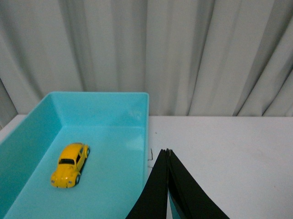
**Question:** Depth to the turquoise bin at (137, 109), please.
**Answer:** 17.8 in

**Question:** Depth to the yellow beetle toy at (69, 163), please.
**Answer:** 13.3 in

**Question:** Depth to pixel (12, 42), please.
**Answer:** 15.8 in

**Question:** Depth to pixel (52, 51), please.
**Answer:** 16.1 in

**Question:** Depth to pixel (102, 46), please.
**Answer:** 16.0 in

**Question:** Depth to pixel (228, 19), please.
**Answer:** 14.3 in

